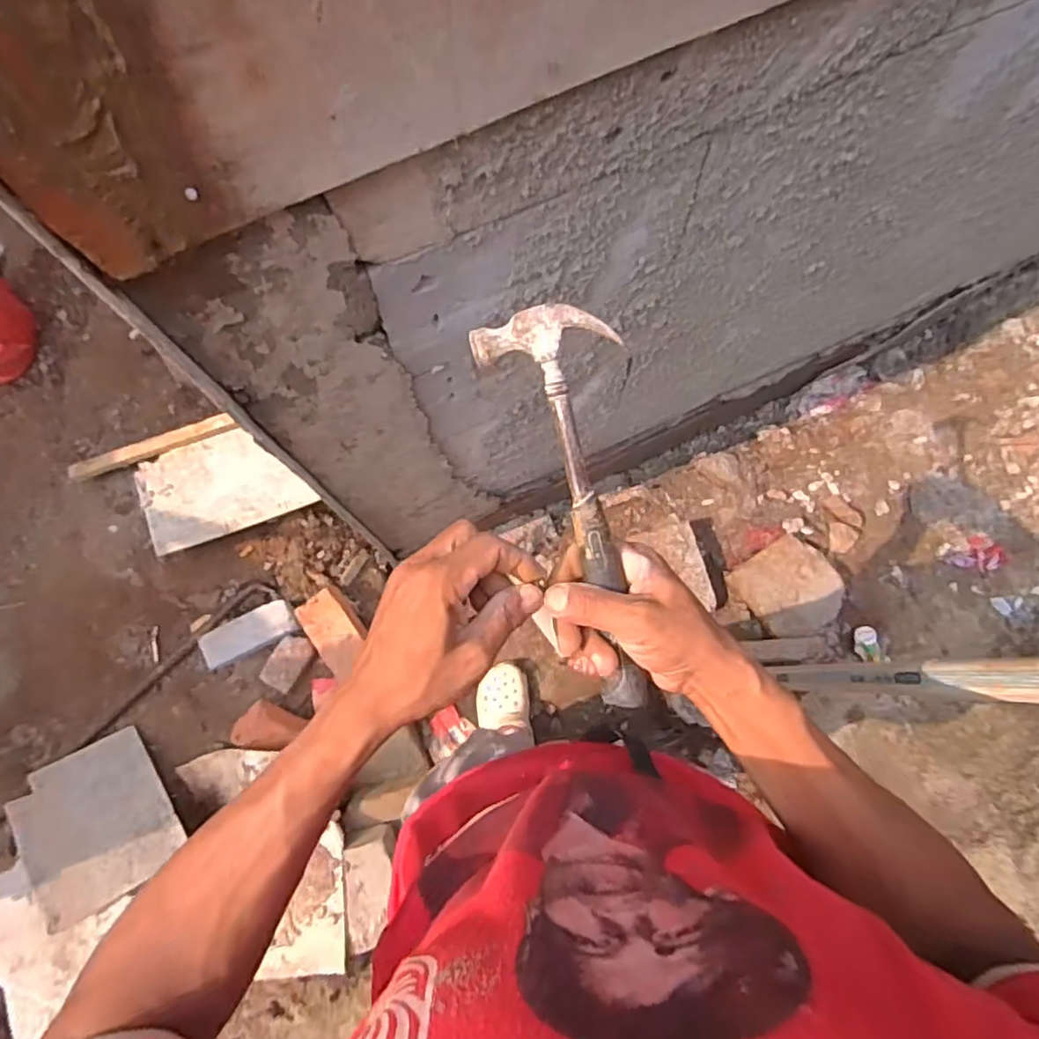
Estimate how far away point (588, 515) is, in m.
0.410
